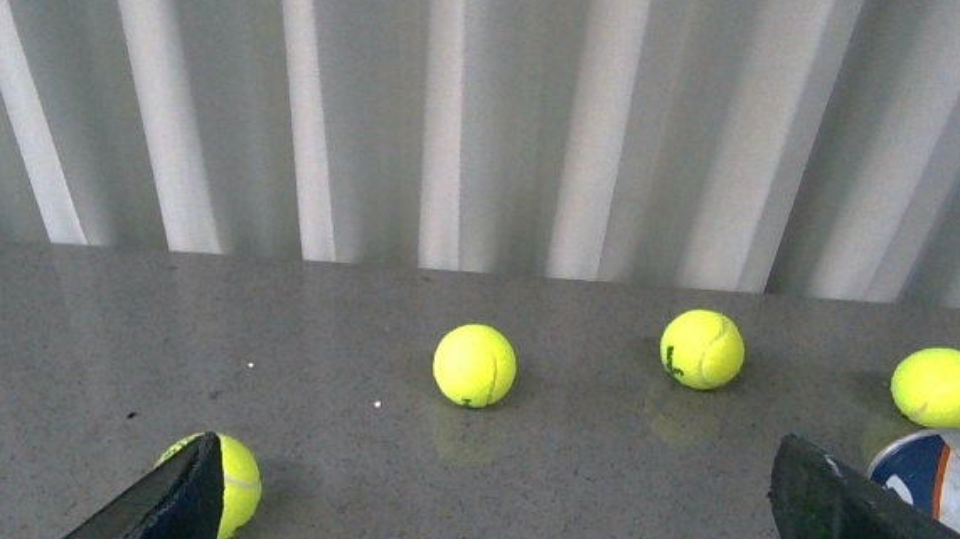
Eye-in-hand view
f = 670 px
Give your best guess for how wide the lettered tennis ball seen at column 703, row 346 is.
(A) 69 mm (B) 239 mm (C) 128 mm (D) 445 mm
(A) 69 mm
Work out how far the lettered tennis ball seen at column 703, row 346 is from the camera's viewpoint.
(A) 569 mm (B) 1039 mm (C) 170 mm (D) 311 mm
(A) 569 mm
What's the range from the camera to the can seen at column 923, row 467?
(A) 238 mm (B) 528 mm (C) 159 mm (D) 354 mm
(D) 354 mm
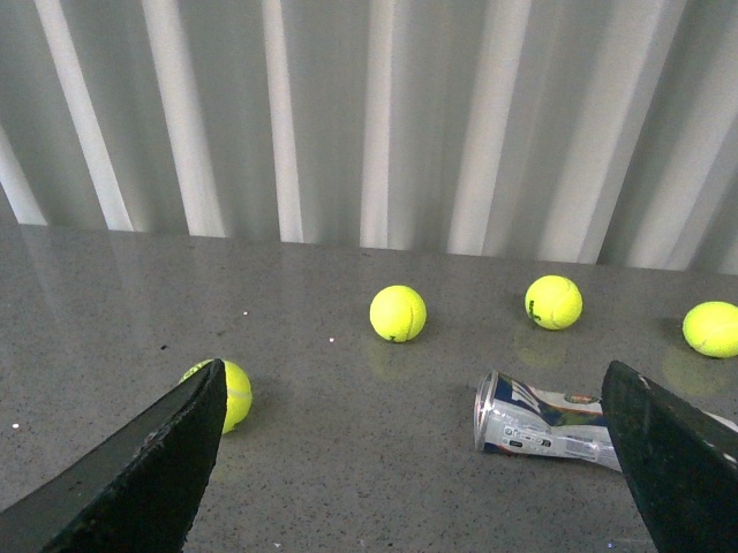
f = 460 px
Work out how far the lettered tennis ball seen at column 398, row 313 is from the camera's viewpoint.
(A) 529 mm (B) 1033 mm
(A) 529 mm
